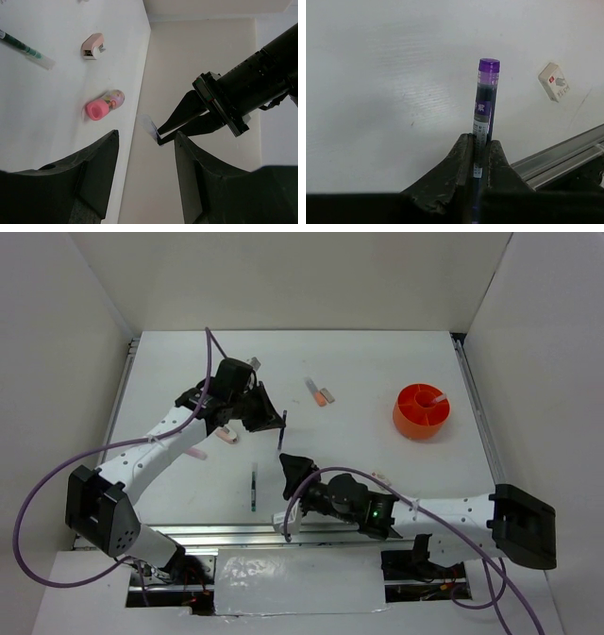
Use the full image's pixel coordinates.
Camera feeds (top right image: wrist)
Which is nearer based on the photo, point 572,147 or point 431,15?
point 431,15

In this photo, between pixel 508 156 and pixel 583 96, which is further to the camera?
pixel 583 96

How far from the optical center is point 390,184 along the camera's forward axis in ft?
1.162

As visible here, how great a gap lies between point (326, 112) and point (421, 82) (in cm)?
9.6

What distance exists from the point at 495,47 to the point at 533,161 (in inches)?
8.58

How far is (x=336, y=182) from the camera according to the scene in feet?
1.049

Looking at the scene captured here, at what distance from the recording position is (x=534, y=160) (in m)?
0.491

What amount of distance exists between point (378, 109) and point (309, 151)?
0.234 ft

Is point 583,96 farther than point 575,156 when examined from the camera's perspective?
No

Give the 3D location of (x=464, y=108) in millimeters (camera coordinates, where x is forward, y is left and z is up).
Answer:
(373, -13, 4)

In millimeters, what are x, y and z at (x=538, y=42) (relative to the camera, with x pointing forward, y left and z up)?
(402, -114, 94)

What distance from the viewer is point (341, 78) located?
28.8 cm

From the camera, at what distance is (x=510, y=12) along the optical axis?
0.360 meters

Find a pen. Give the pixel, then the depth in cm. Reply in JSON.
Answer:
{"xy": [486, 103], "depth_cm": 13.6}

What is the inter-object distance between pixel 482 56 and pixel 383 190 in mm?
191

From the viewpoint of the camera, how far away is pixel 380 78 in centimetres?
30.7

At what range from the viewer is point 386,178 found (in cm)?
34.9

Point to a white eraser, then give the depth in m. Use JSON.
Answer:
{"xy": [556, 82], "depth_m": 0.426}

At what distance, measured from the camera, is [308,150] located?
29.5 centimetres
